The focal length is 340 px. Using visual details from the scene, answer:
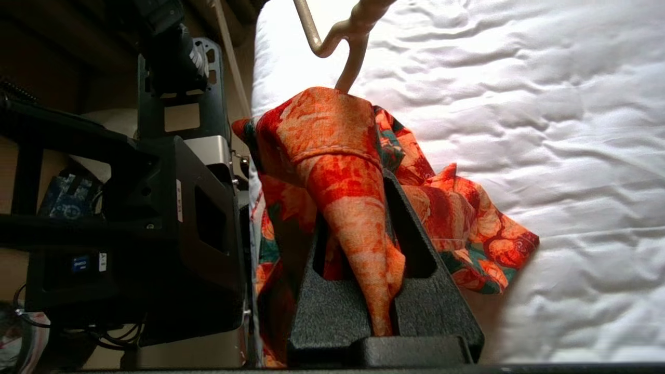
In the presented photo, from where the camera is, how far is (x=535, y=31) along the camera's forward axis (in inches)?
21.89

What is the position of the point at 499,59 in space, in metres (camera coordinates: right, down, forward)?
(0.274, -0.212, 0.556)

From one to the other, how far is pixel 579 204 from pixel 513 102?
182 millimetres

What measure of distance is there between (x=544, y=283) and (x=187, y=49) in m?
0.650

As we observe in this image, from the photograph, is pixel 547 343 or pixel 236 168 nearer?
pixel 547 343

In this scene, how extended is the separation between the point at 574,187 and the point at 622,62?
0.224m

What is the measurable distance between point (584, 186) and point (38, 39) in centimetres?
201.6

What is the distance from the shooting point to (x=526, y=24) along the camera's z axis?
0.563 meters

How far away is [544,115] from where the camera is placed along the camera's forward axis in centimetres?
51.5

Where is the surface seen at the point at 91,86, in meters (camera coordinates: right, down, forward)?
(-1.231, -0.507, 1.680)

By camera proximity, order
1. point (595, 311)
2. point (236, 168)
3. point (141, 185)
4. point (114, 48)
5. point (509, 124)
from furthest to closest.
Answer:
point (114, 48)
point (236, 168)
point (509, 124)
point (595, 311)
point (141, 185)

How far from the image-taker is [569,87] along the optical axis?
52.0 cm

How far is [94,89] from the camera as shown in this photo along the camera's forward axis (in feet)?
5.490

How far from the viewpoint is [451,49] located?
57.8cm

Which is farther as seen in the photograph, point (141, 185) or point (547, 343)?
point (547, 343)

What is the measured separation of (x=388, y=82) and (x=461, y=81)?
0.121 meters

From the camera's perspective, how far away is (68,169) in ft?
4.608

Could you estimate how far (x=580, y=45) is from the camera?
53.5 centimetres

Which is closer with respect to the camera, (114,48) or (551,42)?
(551,42)

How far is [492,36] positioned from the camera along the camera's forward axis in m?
0.570

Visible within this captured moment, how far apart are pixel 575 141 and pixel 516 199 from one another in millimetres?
127

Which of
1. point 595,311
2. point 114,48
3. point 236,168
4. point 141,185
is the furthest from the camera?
point 114,48

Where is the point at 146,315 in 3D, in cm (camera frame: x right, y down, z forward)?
(-27.8, 19.1, 49.1)
